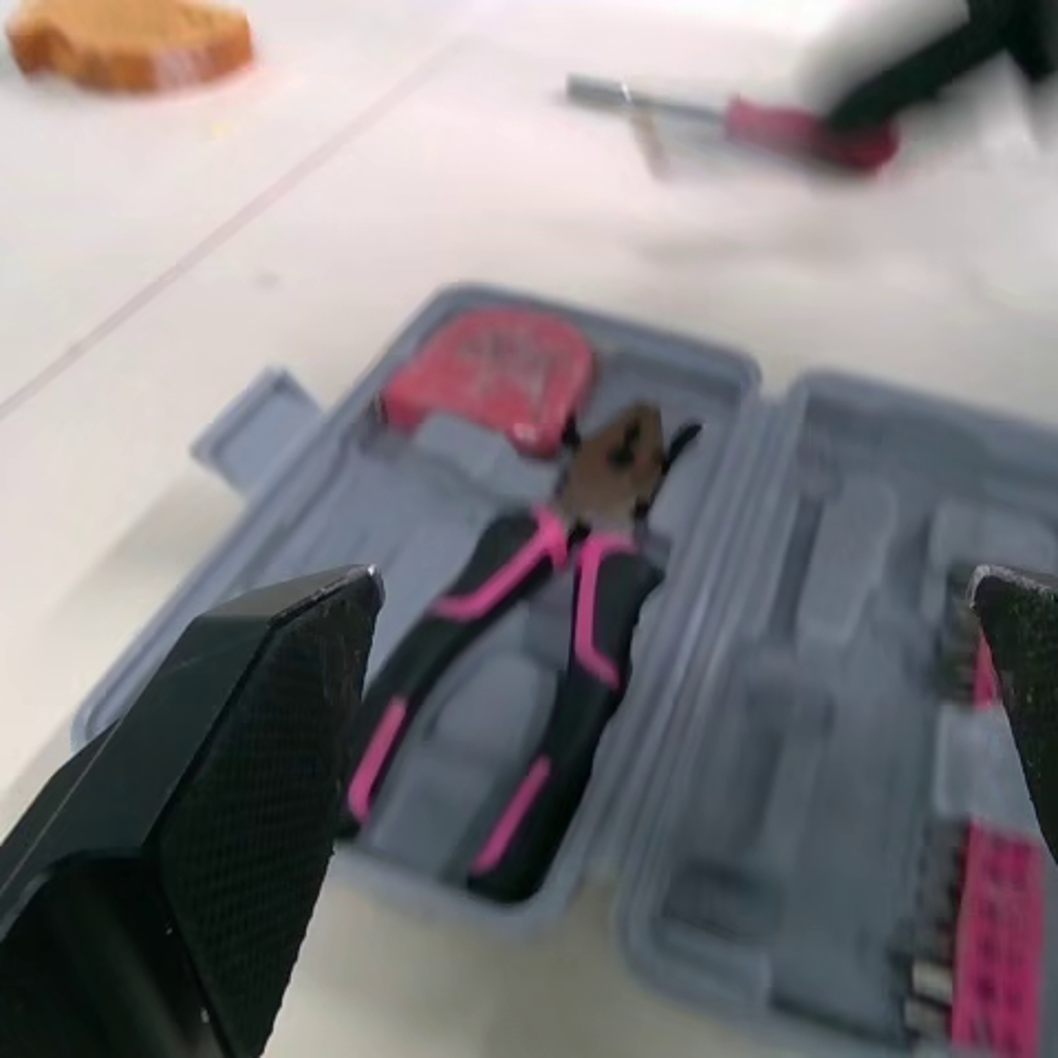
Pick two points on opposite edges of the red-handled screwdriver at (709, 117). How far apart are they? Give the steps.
Actual size ~ 17.2 cm
Opposite edges: (567, 91), (897, 153)
Size in pixels = sqrt((897 - 567)**2 + (153 - 91)**2) = 336 px
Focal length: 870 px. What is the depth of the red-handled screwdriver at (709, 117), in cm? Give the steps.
Distance = focal length * actual size / size in pixels = 870 * 17.2 / 336 = 44.5 cm
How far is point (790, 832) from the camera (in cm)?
19.5
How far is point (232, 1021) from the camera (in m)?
0.07
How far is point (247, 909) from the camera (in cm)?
6.7
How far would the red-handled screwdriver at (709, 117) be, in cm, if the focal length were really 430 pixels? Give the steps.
Distance = focal length * actual size / size in pixels = 430 * 17.2 / 336 = 22.0 cm
